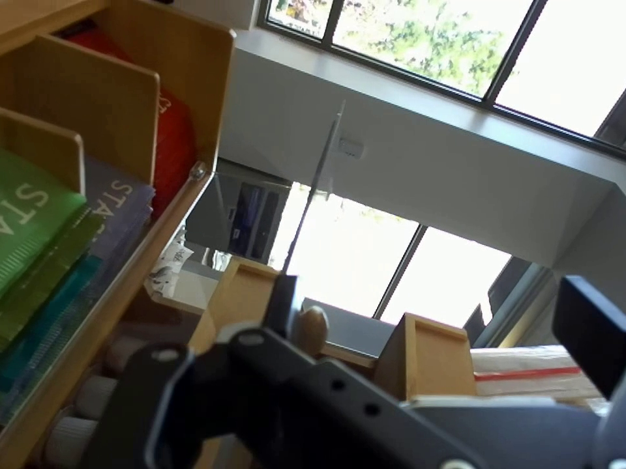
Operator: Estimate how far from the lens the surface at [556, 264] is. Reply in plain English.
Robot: It's about 2.4 meters away.
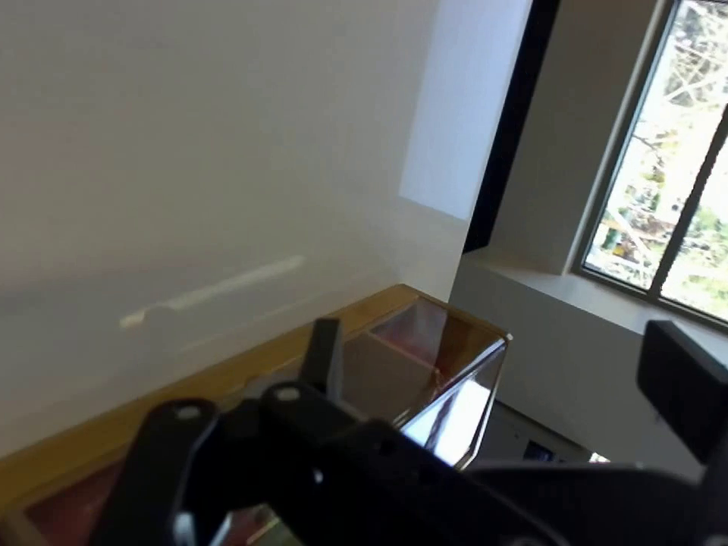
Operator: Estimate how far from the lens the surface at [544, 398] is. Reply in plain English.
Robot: It's about 2.3 meters away.
